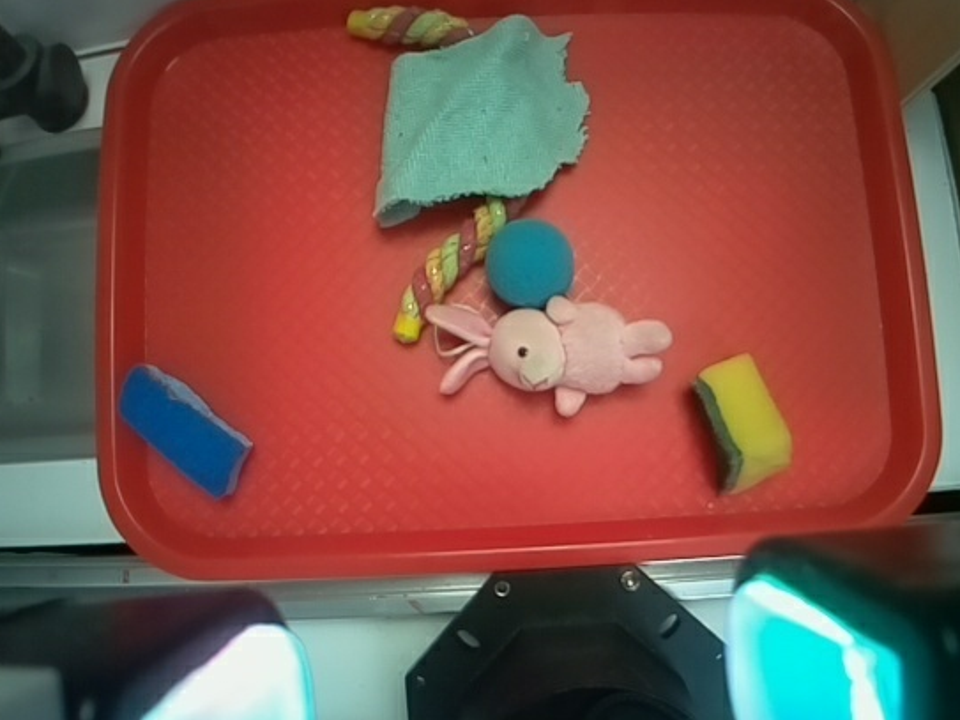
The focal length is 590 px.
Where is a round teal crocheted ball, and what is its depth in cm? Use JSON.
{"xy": [531, 262], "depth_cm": 27.8}
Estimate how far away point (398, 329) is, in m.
0.281
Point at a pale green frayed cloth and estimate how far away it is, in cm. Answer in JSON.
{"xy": [474, 119], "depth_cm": 27.4}
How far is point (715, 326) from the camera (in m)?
0.295
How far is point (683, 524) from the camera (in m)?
0.285
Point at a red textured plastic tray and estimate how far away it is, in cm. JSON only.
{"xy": [731, 199], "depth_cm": 29.9}
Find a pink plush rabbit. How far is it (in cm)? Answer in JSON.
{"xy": [563, 352], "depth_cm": 27.7}
